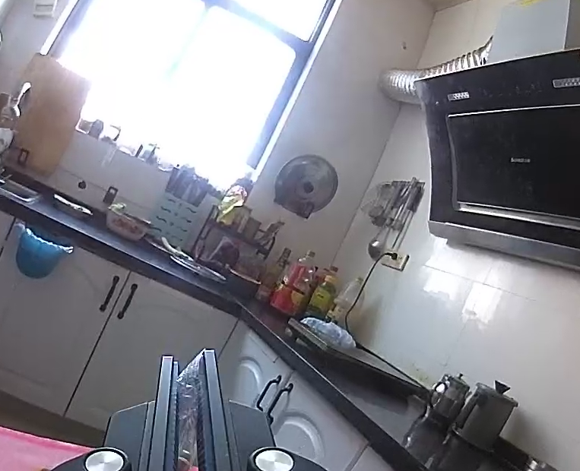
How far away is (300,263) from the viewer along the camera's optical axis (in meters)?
1.875

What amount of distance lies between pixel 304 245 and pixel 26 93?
4.529 feet

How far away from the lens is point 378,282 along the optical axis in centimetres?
196.1

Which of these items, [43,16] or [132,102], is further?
[132,102]

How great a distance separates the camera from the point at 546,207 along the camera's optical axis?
4.051 feet

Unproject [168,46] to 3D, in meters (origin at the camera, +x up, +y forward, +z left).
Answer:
(0.892, 2.020, 0.530)

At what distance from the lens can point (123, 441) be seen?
0.082m

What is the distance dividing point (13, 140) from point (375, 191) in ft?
5.411

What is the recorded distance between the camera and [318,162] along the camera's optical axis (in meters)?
2.202

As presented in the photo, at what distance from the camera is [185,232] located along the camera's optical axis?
1.985 metres

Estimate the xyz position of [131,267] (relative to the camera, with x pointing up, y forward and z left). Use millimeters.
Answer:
(-100, 1413, 494)

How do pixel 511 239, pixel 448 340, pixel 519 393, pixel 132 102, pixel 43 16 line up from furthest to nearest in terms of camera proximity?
1. pixel 132 102
2. pixel 43 16
3. pixel 448 340
4. pixel 511 239
5. pixel 519 393

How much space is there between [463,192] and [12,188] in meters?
1.553

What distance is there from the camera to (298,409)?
1097mm

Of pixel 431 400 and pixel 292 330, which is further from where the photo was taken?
pixel 292 330

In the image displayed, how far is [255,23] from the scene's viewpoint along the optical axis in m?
2.192

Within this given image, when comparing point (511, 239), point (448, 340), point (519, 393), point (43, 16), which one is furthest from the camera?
point (43, 16)

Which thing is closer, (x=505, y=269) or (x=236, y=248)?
(x=505, y=269)

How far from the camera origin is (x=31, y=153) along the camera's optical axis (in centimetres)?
167.0

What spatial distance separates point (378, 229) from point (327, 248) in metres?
0.281

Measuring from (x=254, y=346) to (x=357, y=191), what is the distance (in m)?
1.144

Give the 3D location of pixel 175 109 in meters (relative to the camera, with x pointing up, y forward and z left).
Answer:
(0.585, 2.053, 0.506)

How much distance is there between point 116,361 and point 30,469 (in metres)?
1.029
